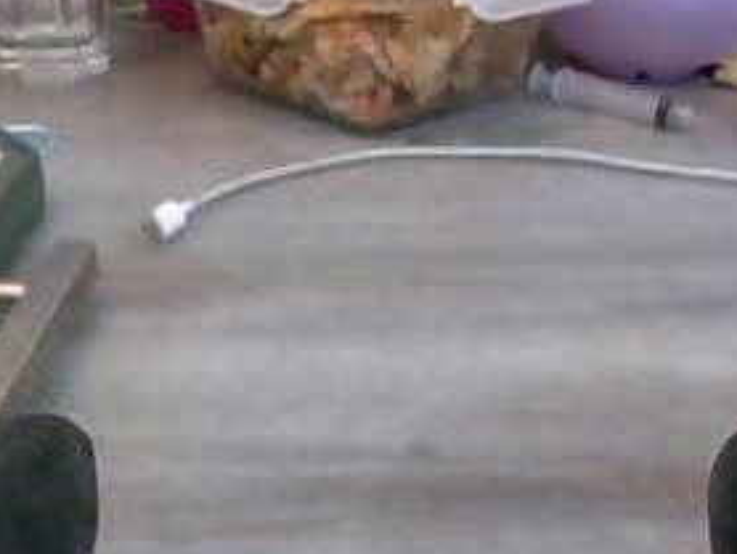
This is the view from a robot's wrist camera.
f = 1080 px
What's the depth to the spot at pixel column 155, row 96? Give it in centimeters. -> 46.4
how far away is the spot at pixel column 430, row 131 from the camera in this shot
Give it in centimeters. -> 44.6
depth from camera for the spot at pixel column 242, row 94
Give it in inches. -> 18.7
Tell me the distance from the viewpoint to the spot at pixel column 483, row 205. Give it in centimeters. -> 38.1
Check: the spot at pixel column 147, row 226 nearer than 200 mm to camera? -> no
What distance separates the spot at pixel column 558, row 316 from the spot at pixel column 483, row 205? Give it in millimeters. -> 84
